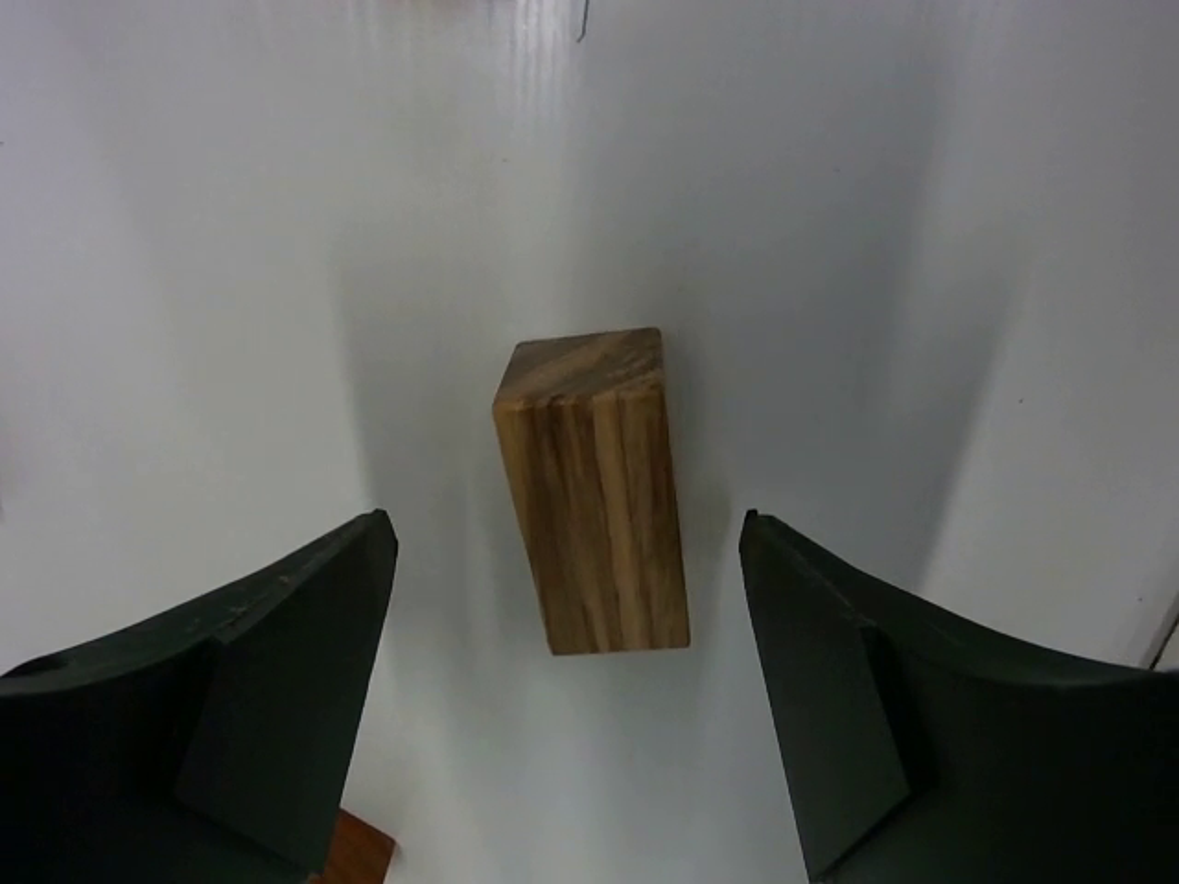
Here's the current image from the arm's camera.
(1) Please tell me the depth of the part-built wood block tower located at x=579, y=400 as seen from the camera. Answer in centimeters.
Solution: roughly 11.7 centimeters
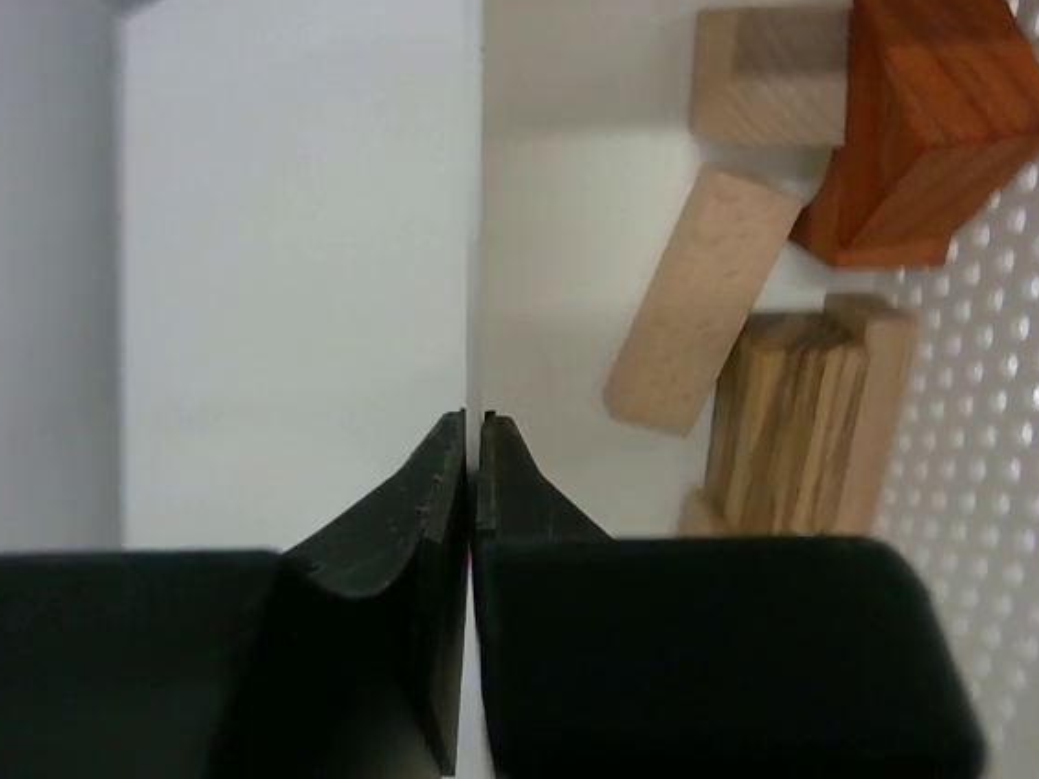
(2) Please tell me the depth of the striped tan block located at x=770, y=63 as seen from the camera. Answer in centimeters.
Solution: roughly 20.4 centimeters
